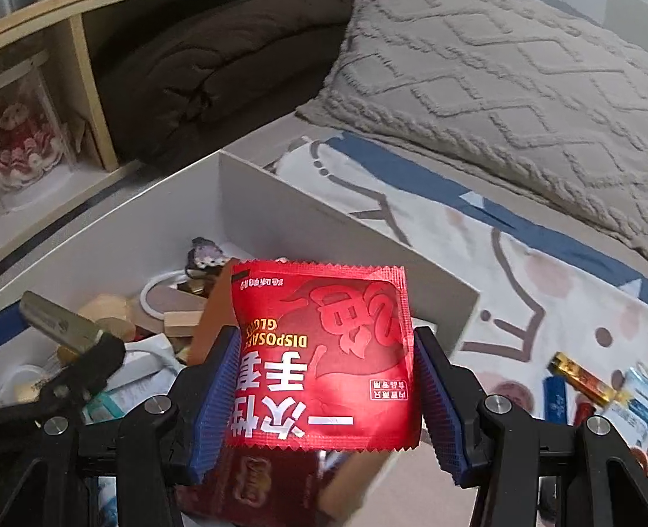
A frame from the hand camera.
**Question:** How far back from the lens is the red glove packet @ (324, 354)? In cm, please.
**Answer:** Estimated at 10.4 centimetres.

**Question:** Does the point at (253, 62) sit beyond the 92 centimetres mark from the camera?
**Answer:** no

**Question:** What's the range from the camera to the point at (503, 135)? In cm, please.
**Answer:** Approximately 49.8 centimetres.

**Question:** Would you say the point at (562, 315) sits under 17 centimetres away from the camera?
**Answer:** no

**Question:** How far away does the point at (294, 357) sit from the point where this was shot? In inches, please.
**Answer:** I'd estimate 4.0 inches.

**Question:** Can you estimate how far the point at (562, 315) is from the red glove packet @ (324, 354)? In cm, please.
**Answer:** Approximately 34.5 centimetres.

